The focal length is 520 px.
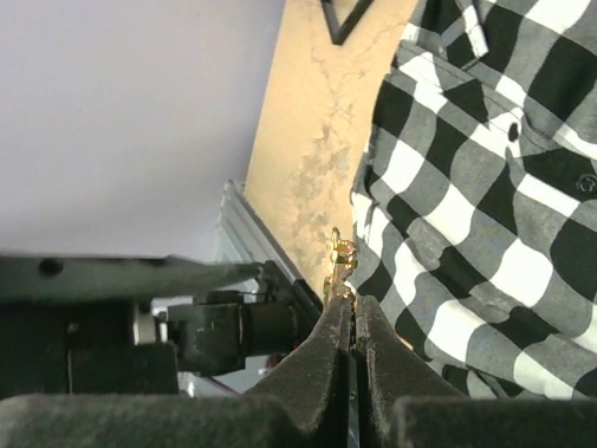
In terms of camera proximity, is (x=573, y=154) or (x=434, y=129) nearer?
(x=573, y=154)

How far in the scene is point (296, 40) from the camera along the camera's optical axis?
2.107ft

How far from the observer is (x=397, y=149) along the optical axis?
17.94 inches

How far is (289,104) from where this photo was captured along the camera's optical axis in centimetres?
66.0

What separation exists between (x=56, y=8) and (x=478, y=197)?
1.744 feet

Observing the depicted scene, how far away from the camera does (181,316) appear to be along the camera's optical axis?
0.528m

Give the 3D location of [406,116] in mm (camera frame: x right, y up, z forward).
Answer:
(94, 93, 444)

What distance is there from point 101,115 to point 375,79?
385mm

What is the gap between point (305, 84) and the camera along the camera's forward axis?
62.0 centimetres

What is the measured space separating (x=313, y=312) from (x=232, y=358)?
103 mm

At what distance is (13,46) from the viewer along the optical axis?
0.631m

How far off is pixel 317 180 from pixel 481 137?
24.9 cm

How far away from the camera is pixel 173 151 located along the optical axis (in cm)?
76.2

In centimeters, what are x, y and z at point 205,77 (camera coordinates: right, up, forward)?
(-12.4, 19.8, 72.8)

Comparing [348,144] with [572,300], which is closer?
[572,300]

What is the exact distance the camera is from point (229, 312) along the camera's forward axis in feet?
1.756

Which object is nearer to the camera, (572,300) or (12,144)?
(572,300)
